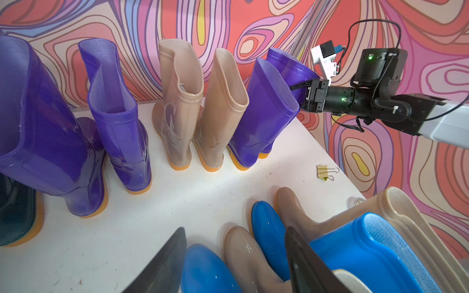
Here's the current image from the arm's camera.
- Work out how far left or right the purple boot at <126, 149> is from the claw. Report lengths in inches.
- That's 6.3 inches to the left.
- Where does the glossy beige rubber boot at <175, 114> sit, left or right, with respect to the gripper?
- Confirmed: left.
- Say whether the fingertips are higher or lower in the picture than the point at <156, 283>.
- The fingertips are higher in the picture.
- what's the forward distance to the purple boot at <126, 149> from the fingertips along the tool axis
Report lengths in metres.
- Roughly 0.148 metres ahead of the tips.
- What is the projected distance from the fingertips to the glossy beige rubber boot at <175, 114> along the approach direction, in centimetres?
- It's 22.6 centimetres.
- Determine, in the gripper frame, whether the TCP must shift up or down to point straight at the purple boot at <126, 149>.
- You'd move down.
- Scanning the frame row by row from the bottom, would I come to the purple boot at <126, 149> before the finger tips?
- No.
